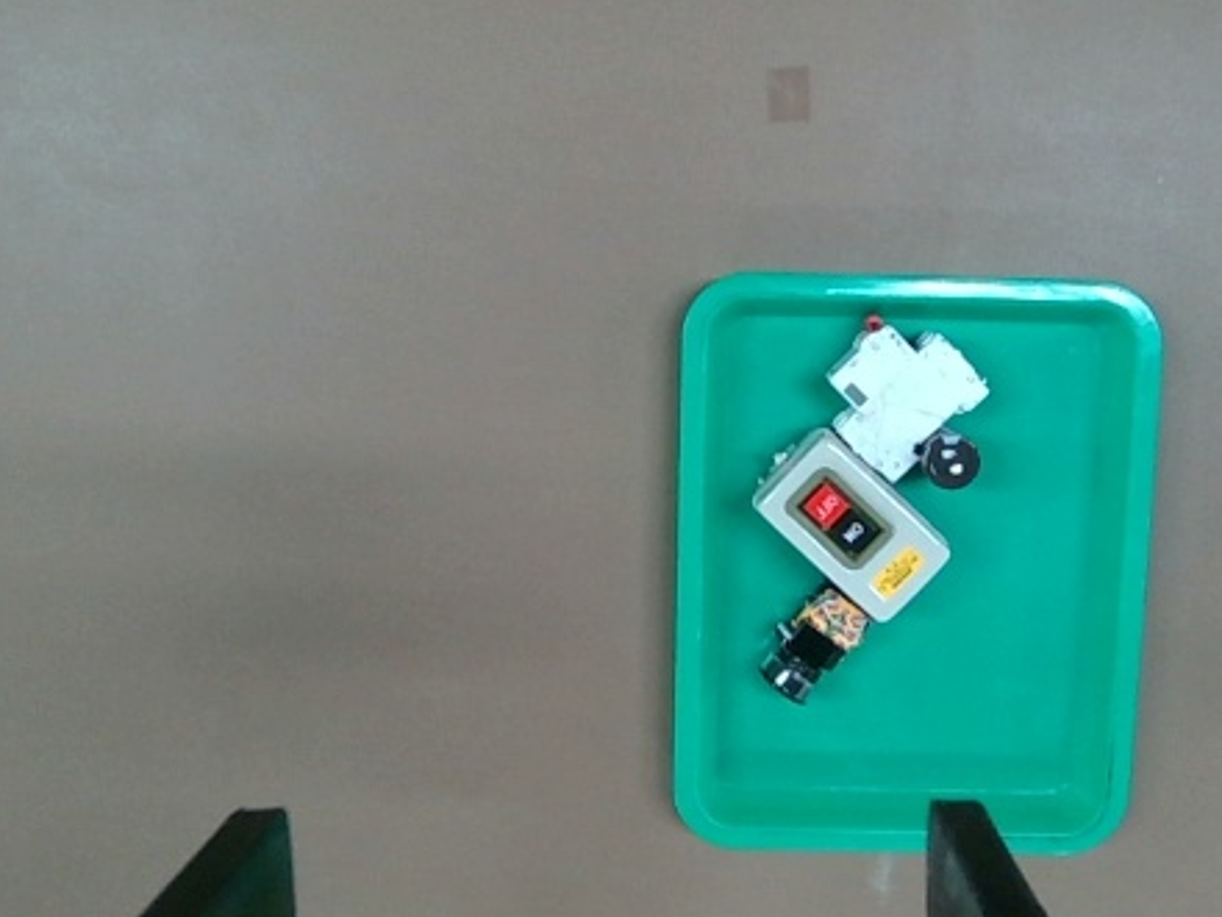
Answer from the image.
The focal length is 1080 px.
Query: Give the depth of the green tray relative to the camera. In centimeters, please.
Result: 63.3
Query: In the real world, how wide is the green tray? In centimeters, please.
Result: 26.2
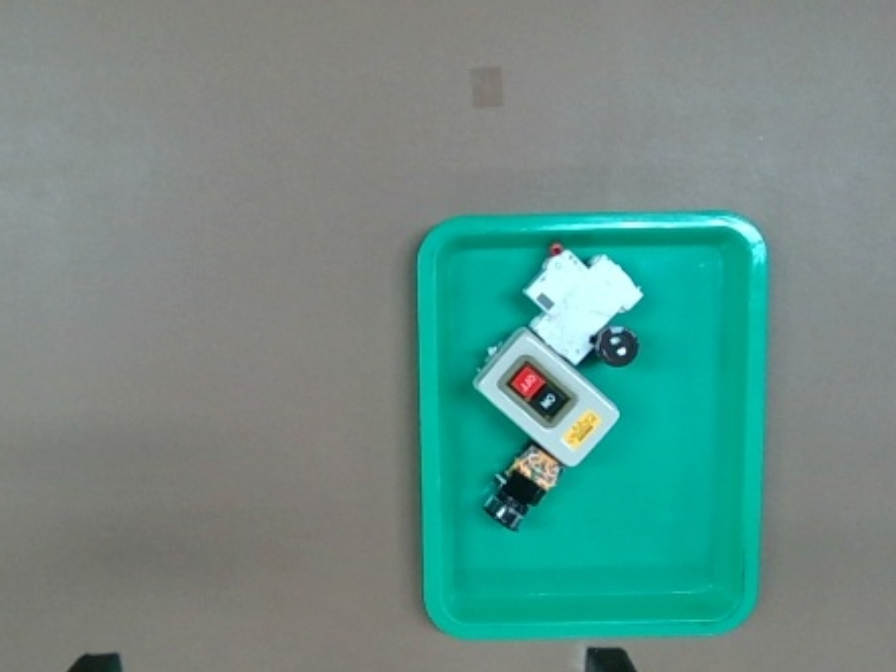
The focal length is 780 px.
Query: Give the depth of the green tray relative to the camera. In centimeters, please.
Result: 63.1
